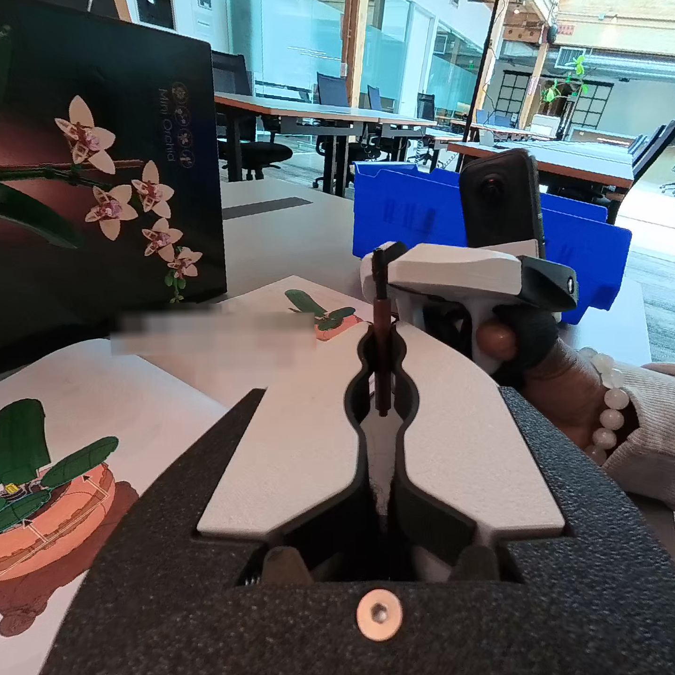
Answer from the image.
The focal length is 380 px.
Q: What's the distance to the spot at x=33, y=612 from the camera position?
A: 14.7 cm
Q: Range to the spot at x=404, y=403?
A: 9.8 cm
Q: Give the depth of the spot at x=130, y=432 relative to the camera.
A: 22.1 cm
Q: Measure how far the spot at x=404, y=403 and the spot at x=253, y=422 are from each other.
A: 3.8 cm
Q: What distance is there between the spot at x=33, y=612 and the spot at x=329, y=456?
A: 14.8 cm
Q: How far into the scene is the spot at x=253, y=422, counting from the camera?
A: 8.8 cm
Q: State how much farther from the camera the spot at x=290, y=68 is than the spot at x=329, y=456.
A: 504.5 cm
